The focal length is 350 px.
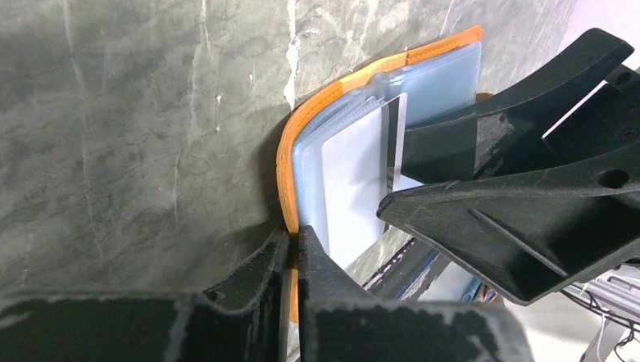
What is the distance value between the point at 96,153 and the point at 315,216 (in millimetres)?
88

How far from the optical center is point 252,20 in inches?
4.18

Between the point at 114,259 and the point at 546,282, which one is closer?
the point at 114,259

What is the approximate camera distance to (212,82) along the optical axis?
10.3 centimetres

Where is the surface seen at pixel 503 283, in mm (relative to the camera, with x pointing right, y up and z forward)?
(81, -46, 157)

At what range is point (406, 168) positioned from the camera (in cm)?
18.5

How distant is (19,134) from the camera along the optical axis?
0.071 metres

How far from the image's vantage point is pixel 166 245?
11.0cm

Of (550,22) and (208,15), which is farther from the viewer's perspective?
(550,22)

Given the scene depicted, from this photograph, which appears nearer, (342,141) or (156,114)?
(156,114)

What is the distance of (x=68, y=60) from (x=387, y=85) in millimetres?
123

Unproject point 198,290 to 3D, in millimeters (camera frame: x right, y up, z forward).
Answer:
(-45, -41, 129)

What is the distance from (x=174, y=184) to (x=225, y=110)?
2.7cm

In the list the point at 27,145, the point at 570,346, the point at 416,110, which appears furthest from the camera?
the point at 570,346

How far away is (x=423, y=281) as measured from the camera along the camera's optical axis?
1.257ft

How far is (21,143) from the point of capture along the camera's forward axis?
0.072 meters

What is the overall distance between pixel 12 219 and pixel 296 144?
0.085m

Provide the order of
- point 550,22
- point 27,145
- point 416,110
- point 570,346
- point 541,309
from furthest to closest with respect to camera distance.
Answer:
point 541,309, point 570,346, point 550,22, point 416,110, point 27,145

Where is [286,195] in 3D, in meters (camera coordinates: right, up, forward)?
(-0.013, -0.006, 0.136)

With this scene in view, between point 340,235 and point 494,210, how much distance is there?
0.069 meters

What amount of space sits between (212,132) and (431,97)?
12.1 centimetres

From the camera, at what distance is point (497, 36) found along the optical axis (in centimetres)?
29.4

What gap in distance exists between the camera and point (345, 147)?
5.89 inches
